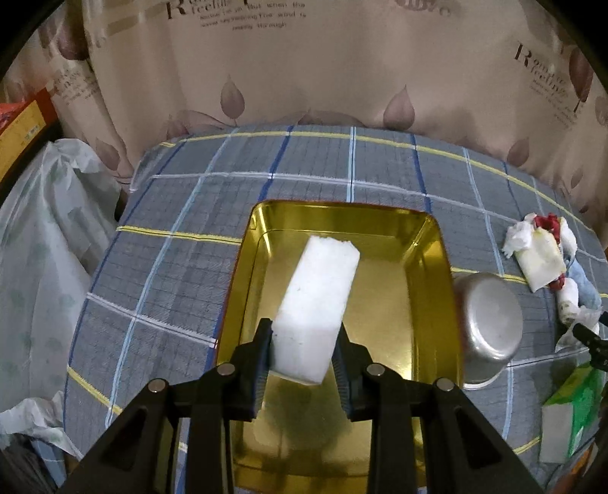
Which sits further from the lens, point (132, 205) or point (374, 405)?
point (132, 205)
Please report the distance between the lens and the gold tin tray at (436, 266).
approximately 7.2 inches
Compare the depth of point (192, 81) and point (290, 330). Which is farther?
point (192, 81)
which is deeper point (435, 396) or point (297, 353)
point (297, 353)
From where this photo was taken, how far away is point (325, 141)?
approximately 12.9 inches
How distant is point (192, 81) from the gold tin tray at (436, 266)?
approximately 18.3 inches
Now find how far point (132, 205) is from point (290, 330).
approximately 13.9 inches
